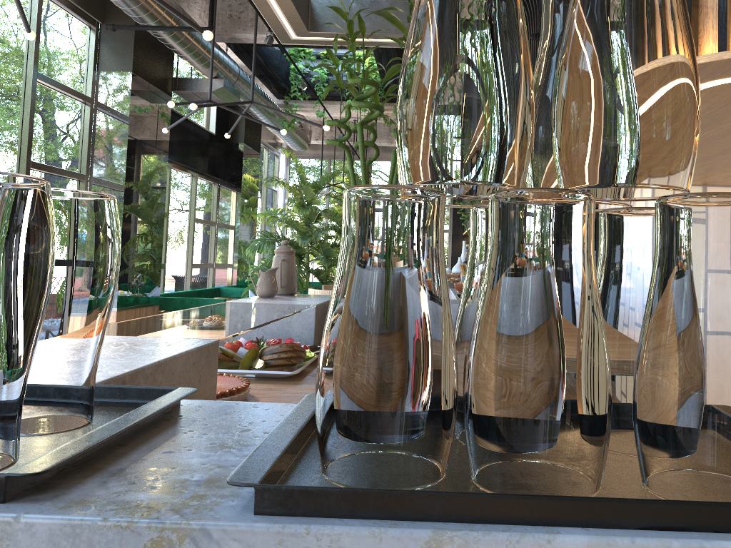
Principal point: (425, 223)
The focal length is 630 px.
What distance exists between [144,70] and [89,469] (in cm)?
739

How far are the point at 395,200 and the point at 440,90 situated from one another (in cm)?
8

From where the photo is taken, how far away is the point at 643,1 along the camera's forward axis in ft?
1.41

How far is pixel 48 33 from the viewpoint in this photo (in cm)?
598

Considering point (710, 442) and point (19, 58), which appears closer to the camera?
point (710, 442)

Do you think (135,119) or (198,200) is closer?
(135,119)

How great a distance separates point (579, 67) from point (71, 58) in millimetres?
7126

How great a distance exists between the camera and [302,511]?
0.38 m

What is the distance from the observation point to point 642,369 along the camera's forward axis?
45 centimetres

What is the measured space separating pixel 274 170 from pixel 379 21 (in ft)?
40.4

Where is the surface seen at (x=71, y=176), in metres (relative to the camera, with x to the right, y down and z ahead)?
(-3.54, -0.47, 6.34)

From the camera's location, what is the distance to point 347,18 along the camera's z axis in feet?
7.39

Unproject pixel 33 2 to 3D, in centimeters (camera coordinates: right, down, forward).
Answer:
(-355, -199, 572)

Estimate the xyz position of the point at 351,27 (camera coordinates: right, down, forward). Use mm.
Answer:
(-264, -692, 2238)

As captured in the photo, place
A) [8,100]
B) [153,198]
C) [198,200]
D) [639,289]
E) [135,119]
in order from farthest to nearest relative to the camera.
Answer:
[198,200] > [153,198] > [135,119] > [8,100] > [639,289]

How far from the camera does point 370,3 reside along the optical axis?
2.68 metres

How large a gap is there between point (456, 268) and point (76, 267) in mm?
5801

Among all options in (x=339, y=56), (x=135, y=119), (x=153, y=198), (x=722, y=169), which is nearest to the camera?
(x=722, y=169)

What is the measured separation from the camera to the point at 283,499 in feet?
1.26

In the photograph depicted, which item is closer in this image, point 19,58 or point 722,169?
point 722,169

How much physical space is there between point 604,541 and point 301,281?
10.2 metres

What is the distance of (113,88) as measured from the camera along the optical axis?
264 inches

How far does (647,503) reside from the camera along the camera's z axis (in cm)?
38
